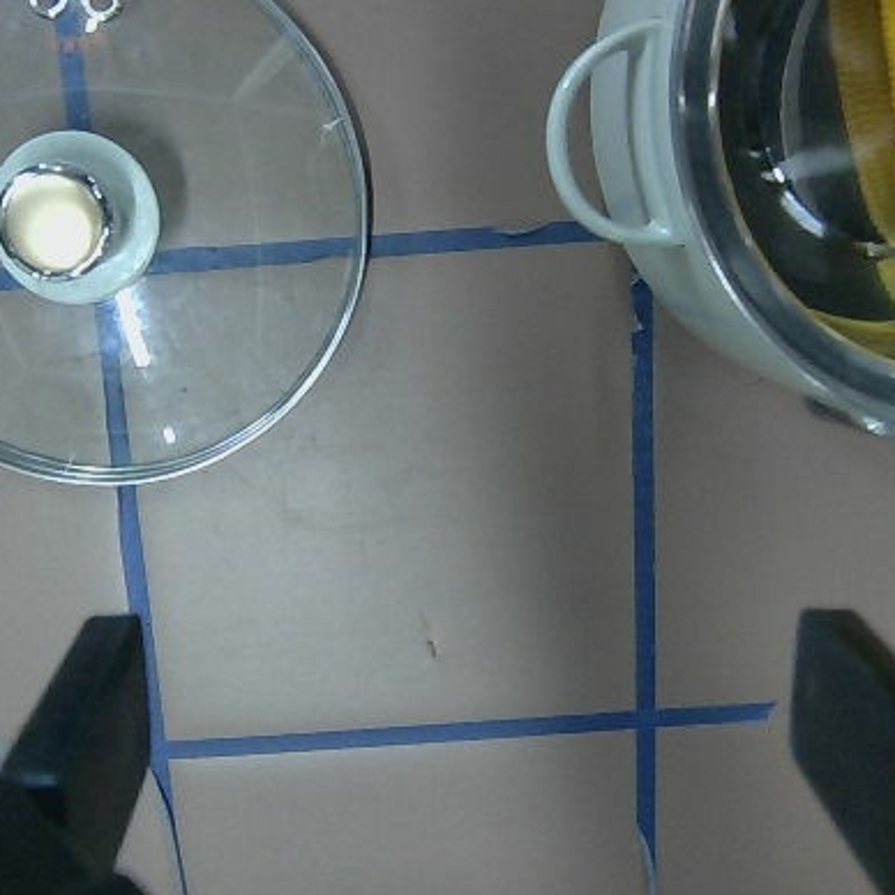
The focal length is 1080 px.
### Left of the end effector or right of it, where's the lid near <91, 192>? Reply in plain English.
For the lid near <91, 192>, it's left.

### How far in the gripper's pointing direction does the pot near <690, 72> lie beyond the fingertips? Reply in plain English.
Still 19.8 centimetres.

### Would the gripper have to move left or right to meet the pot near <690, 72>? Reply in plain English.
Right!

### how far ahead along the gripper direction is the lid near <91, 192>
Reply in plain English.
Around 26.2 centimetres to go.

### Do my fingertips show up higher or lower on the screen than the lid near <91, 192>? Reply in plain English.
In the photo, the fingertips appear lower than the lid near <91, 192>.

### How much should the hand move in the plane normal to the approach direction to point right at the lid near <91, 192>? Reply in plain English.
Move the gripper 13.0 centimetres to the left and 5.6 centimetres up.

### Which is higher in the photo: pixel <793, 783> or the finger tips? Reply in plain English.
The finger tips are higher in the photo.

